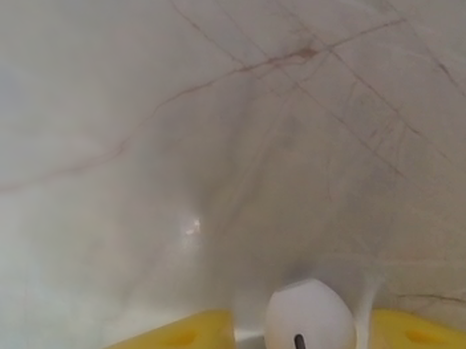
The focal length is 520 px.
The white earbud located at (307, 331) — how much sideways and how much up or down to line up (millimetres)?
right: 1 mm and up: 6 mm
